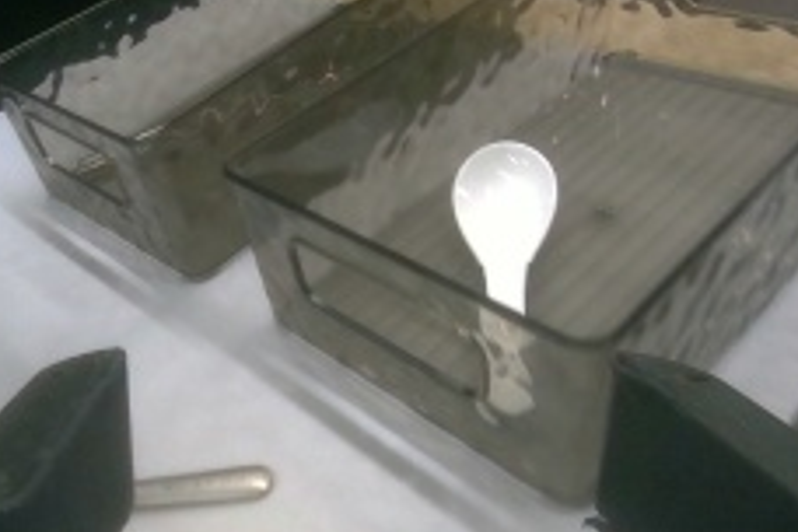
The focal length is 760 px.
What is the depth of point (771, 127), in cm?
34.0
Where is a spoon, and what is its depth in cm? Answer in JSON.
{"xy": [505, 197], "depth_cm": 31.6}
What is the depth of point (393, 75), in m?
0.309
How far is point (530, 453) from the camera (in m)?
0.228
